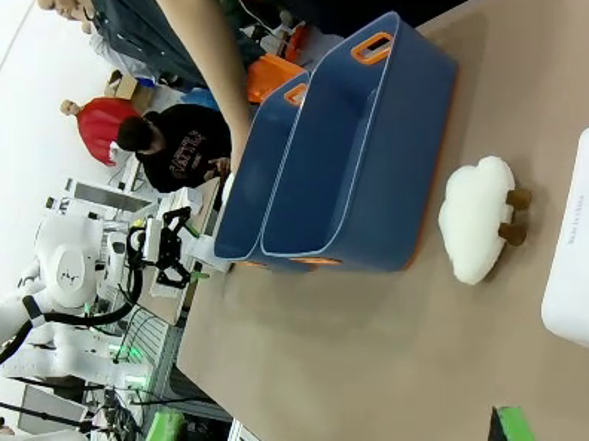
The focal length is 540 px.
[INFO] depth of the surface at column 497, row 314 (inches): 16
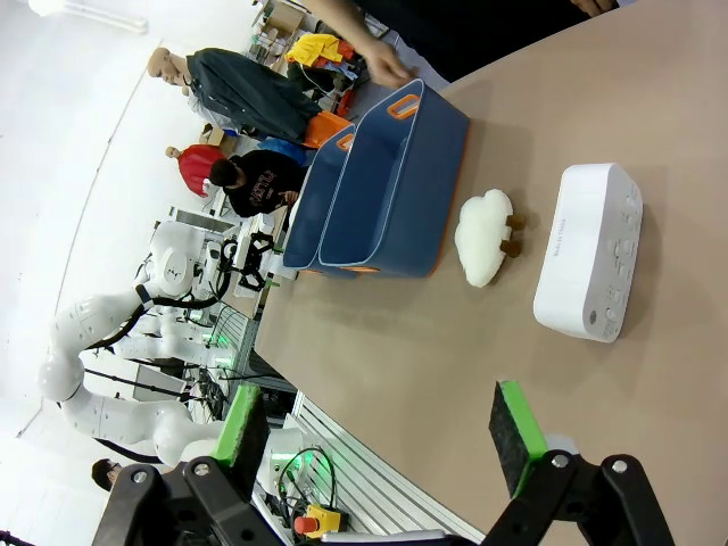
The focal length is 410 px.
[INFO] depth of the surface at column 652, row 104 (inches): 12
